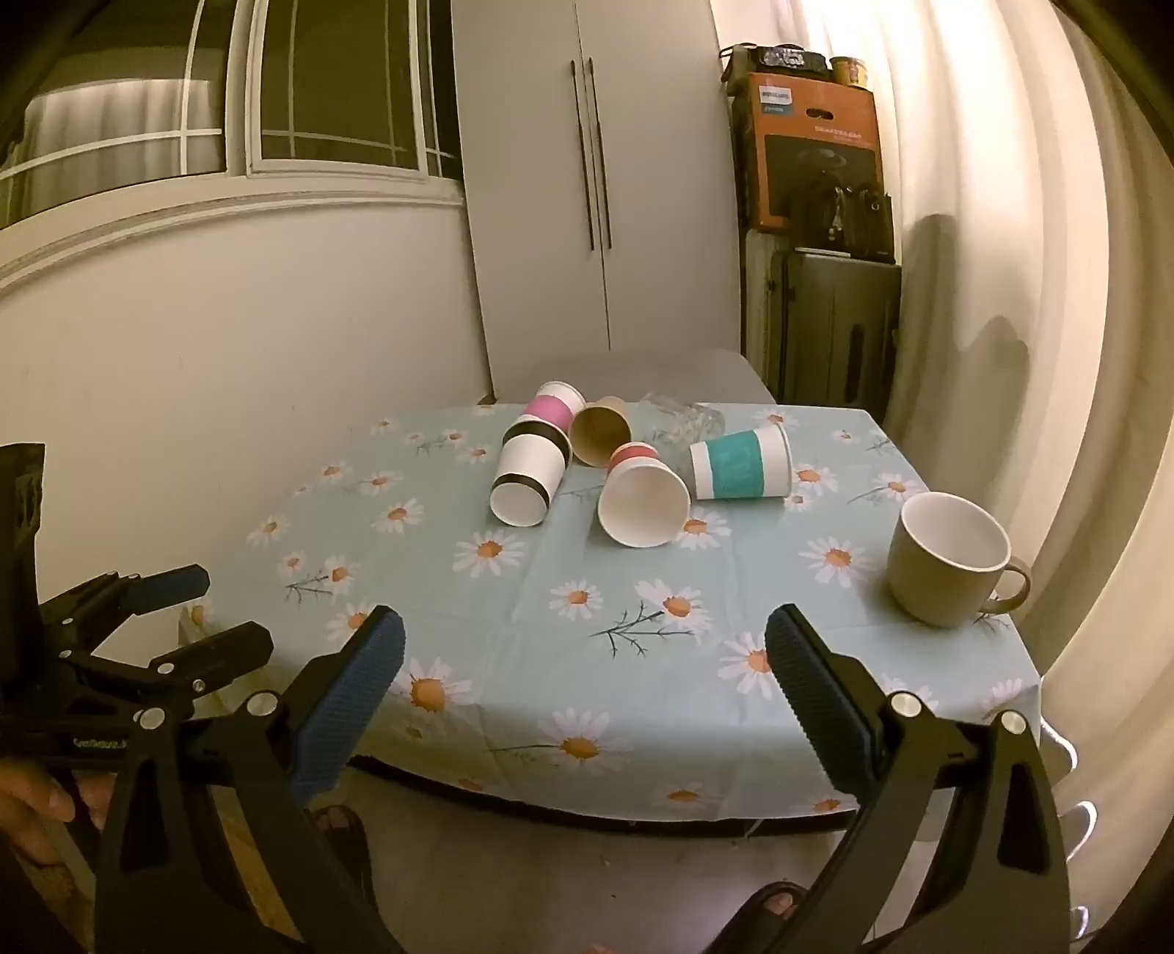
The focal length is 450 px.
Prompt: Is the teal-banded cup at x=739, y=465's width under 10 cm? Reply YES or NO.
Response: YES

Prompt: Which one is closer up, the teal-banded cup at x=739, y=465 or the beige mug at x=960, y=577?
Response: The beige mug

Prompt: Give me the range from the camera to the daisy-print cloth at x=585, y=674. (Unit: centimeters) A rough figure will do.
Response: 27 cm

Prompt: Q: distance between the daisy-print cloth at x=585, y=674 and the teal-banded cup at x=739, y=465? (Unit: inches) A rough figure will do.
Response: 9 in

